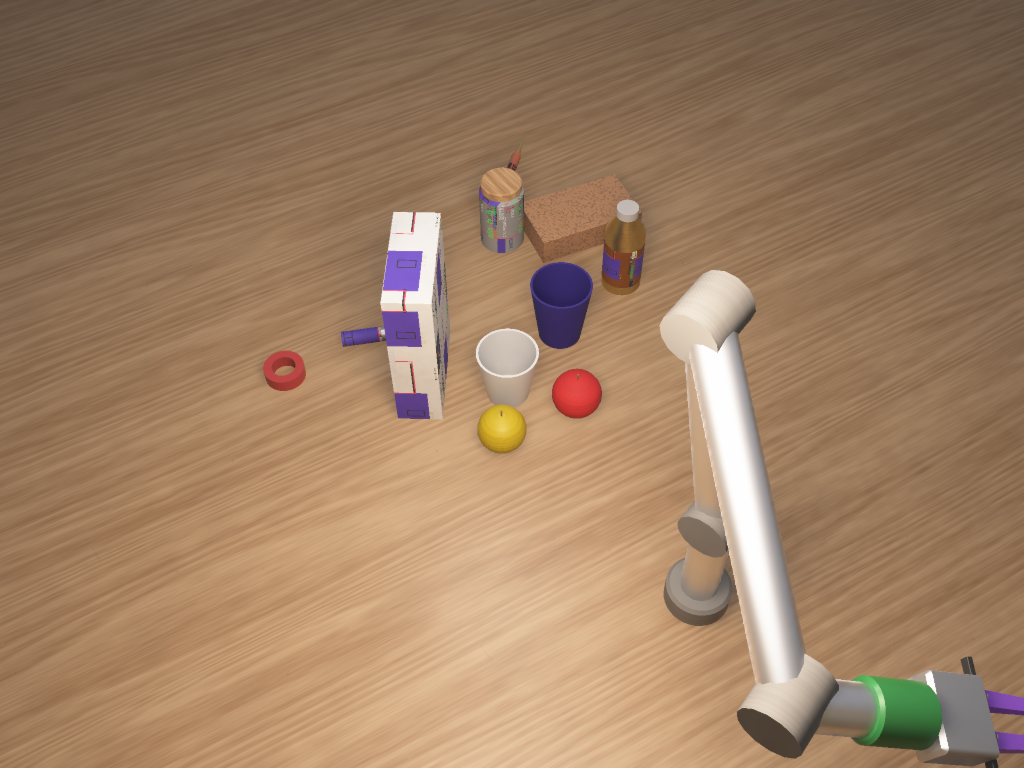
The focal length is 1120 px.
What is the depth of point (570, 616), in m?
1.303
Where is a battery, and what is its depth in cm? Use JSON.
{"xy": [363, 336], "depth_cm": 154.0}
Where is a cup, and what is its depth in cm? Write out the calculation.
Location: (507, 361)
Edge pixels: (499, 404), (511, 329)
Apparent size = sqrt((511 - 499)**2 + (404 - 329)**2) = 76 px
Real size ~ 9.9 cm
Depth = focal length * real size / apparent size = 1120 * 9.9 / 76 = 145.9 cm
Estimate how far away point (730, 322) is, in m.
0.947
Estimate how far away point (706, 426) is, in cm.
94.7
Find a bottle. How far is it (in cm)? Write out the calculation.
Location: (623, 250)
Edge pixels: (604, 245), (643, 249)
Apparent size = sqrt((643 - 604)**2 + (249 - 245)**2) = 39 px
Real size ~ 5.3 cm
Depth = focal length * real size / apparent size = 1120 * 5.3 / 39 = 152.2 cm
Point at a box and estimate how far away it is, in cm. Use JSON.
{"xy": [416, 314], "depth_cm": 131.0}
